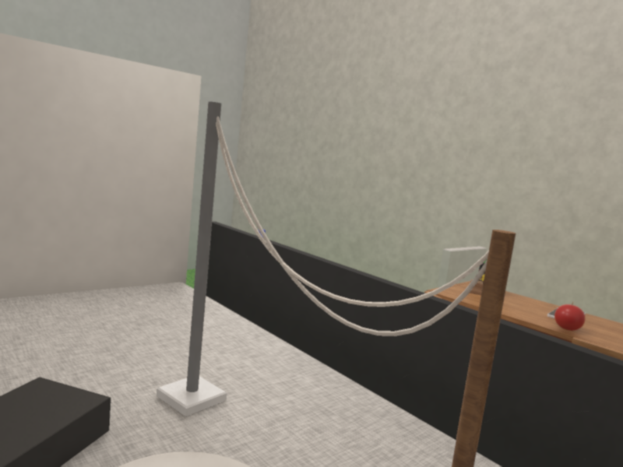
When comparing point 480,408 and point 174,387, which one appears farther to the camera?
point 174,387

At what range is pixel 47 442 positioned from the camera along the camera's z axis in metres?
0.49

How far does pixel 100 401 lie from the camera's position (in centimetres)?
56.5

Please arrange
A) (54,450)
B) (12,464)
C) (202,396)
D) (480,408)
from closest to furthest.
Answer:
(480,408), (12,464), (54,450), (202,396)

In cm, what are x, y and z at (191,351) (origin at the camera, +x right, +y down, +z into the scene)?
(-16.0, 15.8, 65.7)

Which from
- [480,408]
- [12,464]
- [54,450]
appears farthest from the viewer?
[54,450]

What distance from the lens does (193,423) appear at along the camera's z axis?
619mm

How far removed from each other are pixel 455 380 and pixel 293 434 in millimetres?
268

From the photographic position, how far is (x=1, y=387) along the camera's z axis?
0.65 meters

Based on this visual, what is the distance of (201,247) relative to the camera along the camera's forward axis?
2.082ft

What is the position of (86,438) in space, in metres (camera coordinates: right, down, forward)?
(-0.250, 0.228, 0.546)

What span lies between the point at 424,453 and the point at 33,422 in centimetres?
44.9

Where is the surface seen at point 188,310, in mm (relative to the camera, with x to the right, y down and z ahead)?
(-259, 161, 1032)

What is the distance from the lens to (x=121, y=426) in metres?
0.60

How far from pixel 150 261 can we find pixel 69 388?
23.71 inches

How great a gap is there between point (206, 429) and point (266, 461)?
9.5cm

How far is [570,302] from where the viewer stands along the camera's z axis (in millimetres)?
2612

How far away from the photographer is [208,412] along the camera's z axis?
25.58 inches

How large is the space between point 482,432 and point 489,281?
1.345ft

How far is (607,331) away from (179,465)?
1.27m

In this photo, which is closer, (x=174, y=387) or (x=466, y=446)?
(x=466, y=446)

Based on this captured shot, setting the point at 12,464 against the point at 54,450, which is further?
the point at 54,450

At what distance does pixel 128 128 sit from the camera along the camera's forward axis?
1074 millimetres
